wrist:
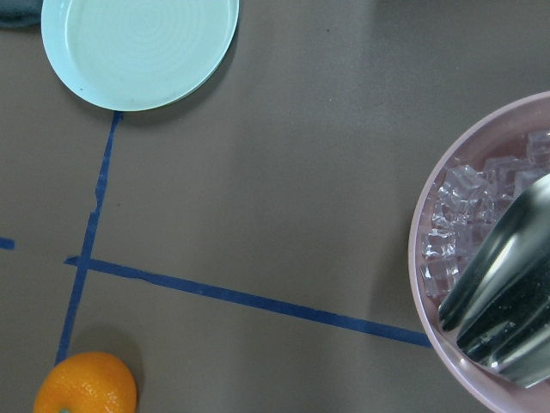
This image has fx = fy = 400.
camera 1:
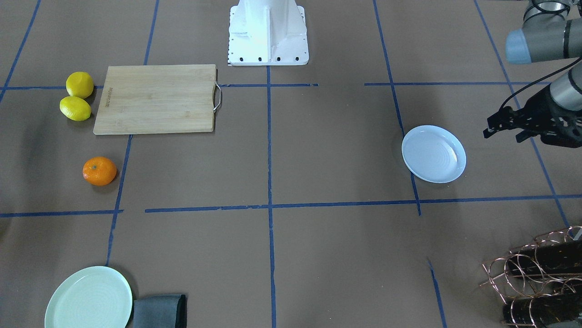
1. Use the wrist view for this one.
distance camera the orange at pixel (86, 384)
Roughly 300 mm.
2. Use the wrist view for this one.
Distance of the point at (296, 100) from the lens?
Its depth is about 347 mm.
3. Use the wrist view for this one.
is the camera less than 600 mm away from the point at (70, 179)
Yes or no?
yes
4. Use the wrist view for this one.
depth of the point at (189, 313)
Close to 343 mm.
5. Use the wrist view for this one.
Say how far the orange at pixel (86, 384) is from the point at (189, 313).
I'd say 91 mm.
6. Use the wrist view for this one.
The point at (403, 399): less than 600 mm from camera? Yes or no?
yes
